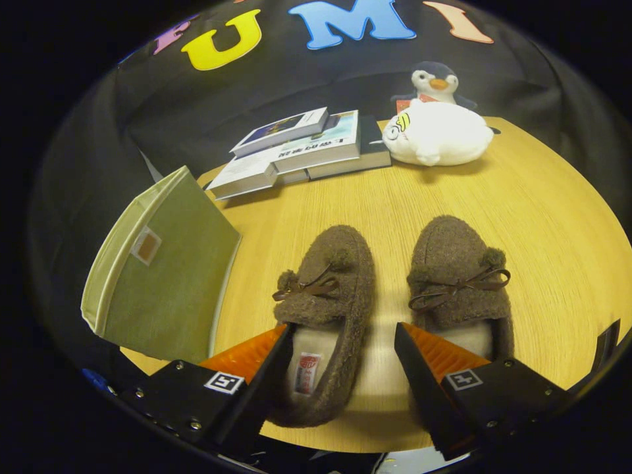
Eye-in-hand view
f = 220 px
The surface at 326,146 sits 35 centimeters from the camera.
The camera depth at the surface at 324,212 is 34 centimeters.
The z-distance from the camera to the surface at 460,315 is 11 centimeters.
The surface at 447,161 lies at roughly 28 centimeters from the camera.
From the camera's viewpoint, the farther of the surface at 203,138 and the surface at 182,170 is the surface at 203,138.
The direct distance between the surface at 326,146 and the surface at 324,212 works out to 14 centimeters.
The estimated depth of the surface at 273,212 from the camera is 39 centimeters.
